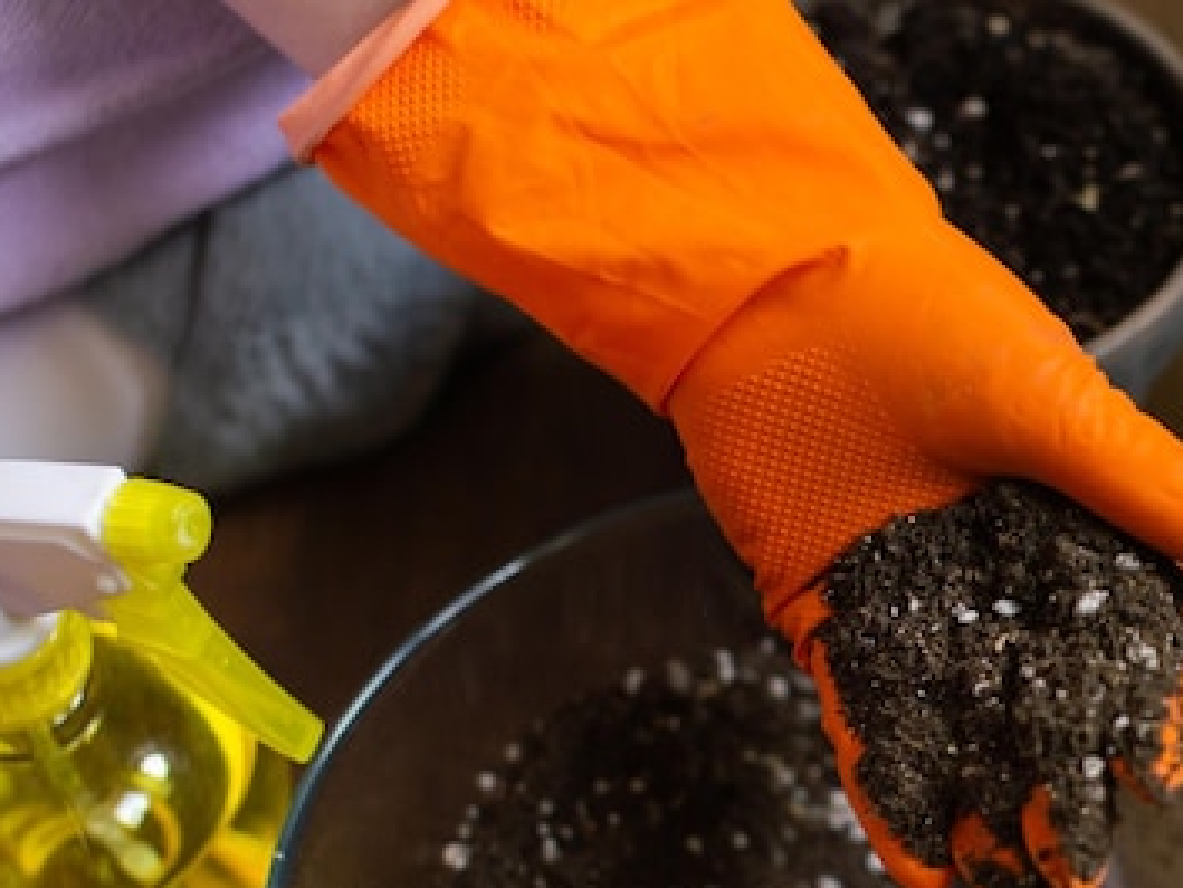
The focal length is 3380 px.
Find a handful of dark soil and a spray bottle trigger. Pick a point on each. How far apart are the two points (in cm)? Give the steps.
Handful of dark soil: pixel (1010, 671), depth ≈ 76.6 cm
Spray bottle trigger: pixel (182, 621), depth ≈ 78.4 cm
Offset in the image plane ≈ 19.3 cm
Depth offset = 78.4 - 76.6 = 1.8 cm
Straight-line distance = √(offset in the image plane² + depth offset²) = √(19.3² + 1.8²) = 19.4 cm
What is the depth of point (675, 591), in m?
0.92
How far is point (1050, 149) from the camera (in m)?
0.95
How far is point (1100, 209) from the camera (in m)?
0.93
